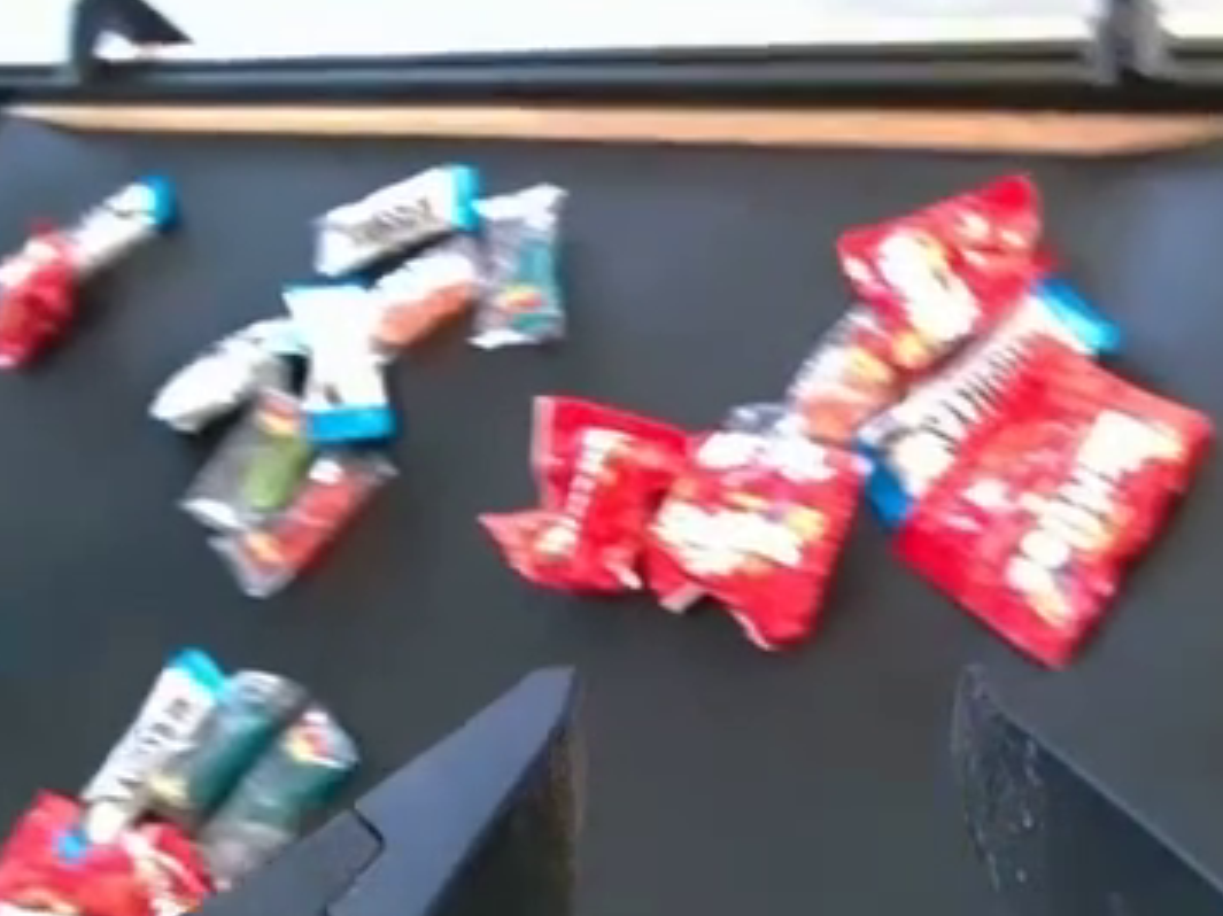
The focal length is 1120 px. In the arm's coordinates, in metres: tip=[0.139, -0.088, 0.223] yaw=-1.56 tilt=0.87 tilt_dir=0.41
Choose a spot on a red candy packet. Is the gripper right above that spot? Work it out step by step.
Red candy packet: at (608, 452)
Where the gripper would land: (1079, 906)
Gap right in the picture ≈ -0.138 m
Gap up in the picture ≈ 0.159 m
Picture right, in the arm's axes = (cos(yaw), sin(yaw)) = (cos(-1.56), sin(-1.56)) = (0.011, -1.000)
Picture up, in the arm's axes = (-sin(yaw), cos(yaw)) = (1.000, 0.011)
Move = gap right × picture right + gap up × picture up = -0.138 × (0.011, -1.000) + 0.159 × (1.000, 0.011) = (0.157, 0.140) m
Target = tip + move = (0.139, -0.088) + (0.157, 0.140) = (0.296, 0.052) m
Distance to move = √(0.157² + 0.140²) = 0.210 m
Lined up (within 0.02 m)? 0.210 ≥ 0.02, so no
